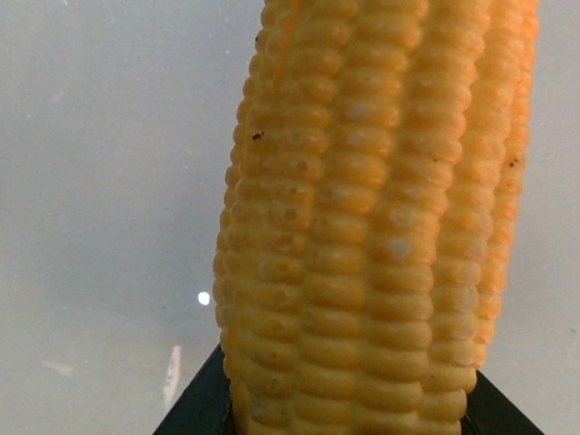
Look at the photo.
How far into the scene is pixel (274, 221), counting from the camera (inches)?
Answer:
2.6 in
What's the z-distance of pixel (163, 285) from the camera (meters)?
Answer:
0.159 m
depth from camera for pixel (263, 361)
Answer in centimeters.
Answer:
6.7 cm
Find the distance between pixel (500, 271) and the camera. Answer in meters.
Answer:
0.070 m
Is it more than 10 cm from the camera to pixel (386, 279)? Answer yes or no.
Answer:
no
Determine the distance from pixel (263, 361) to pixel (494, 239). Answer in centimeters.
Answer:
3.6 cm
